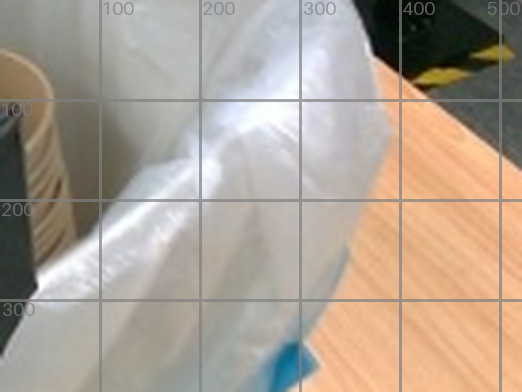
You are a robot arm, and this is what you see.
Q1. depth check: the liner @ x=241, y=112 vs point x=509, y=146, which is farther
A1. Point x=509, y=146.

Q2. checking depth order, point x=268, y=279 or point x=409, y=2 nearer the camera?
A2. Point x=268, y=279, I think.

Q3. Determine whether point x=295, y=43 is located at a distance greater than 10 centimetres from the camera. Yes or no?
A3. yes

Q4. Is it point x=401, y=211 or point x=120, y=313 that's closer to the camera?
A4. Point x=120, y=313 is nearer.

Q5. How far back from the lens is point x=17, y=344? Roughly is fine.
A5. The camera is 15 centimetres from point x=17, y=344.

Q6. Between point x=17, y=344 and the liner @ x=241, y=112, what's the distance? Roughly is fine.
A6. 7 centimetres

